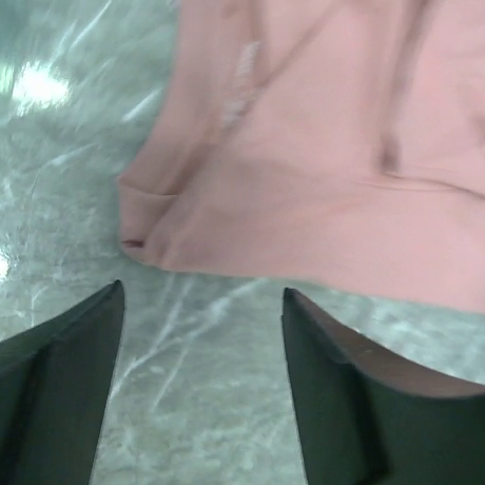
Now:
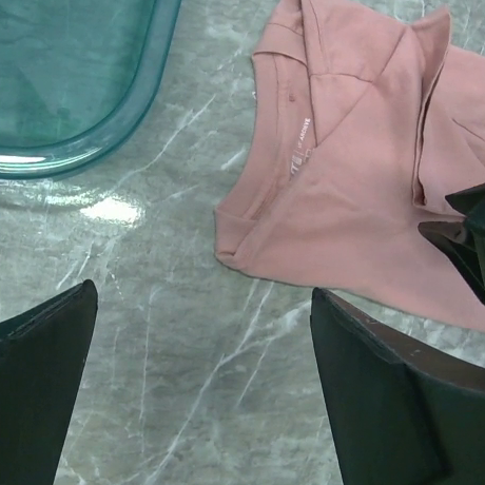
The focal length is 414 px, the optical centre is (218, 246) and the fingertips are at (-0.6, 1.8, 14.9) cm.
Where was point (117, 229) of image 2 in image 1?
out of view
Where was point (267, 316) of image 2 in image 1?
[189, 308]
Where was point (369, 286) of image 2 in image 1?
[318, 271]
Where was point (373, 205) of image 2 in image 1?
[330, 171]
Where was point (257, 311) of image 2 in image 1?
[177, 304]
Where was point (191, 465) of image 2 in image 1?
[101, 472]
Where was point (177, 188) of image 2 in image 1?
[59, 150]
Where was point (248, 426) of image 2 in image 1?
[166, 426]
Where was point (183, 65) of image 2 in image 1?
out of view
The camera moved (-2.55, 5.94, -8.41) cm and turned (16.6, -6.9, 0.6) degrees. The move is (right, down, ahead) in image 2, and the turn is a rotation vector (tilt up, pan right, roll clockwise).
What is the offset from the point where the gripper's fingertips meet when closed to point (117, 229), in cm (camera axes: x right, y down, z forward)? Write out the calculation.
In image 1: out of view, so can't triangulate
Depth ~ 30.1 cm
Right of the camera = (x - centre x) * depth / focal length = (117 - 218) * 30.1 / 414 = -7.3 cm
Down from the camera = (y - centre y) * depth / focal length = (229 - 246) * 30.1 / 414 = -1.2 cm
Offset = (right, down, depth) - fingertips = (-7.3, -1.2, 30.1) - (-0.6, 1.8, 14.9) = (-6.7, -3.0, 15.2) cm
If I closed now, would that point be between the fingertips? no
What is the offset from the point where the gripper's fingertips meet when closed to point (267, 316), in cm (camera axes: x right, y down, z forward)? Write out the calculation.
In image 1: (189, 308)
Lens distortion: small
With the camera's turn undone = (189, 308) rotated by (-16.6, 6.9, -0.6) degrees = (240, 440)
Parallax in y = 440 - 316 = 124 px
Pixels from centre = 440 - 246 = 194 px
Depth = (focal length * move down - pixels from centre * move ahead) / parallax = (414 * 5.94 - 194 * (-8.41)) / 124 = (2459.16 - (-1631.54)) / 124 = 4090.7 / 124 = 33.0 cm
Right of the camera = (x - centre x) * depth / focal length = (267 - 218) * 33.0 / 414 = 3.9 cm
Down from the camera = (y - centre y) * depth / focal length = (316 - 246) * 33.0 / 414 = 5.6 cm
Offset = (right, down, depth) - fingertips = (3.9, 5.6, 33.0) - (-0.6, 1.8, 14.9) = (4.5, 3.8, 18.1) cm
If I closed now, would that point be between the fingertips? no
